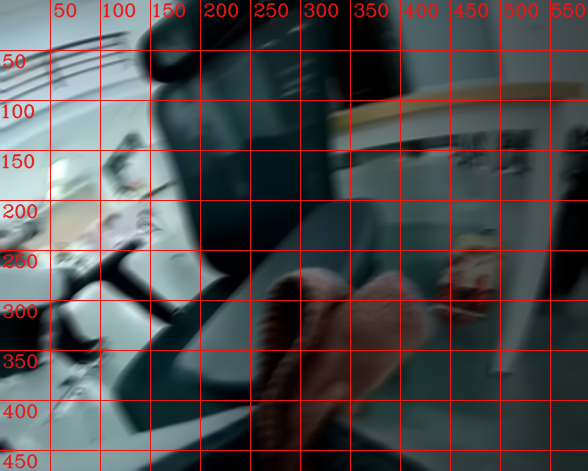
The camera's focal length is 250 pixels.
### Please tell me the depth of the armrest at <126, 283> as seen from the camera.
53.2 cm

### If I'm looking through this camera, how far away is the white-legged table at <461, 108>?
32.3 cm

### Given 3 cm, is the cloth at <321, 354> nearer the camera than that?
no

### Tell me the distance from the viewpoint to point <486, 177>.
107.9 cm

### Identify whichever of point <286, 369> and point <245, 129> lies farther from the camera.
point <245, 129>

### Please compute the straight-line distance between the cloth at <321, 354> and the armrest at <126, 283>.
61.6 cm

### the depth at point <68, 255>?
463.3 cm

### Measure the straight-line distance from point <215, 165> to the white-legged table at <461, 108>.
48.0 cm

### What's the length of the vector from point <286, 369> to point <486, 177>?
142.3 cm

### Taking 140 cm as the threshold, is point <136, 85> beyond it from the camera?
yes

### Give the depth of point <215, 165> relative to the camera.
55.7 cm

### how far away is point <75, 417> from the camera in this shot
90.8 cm

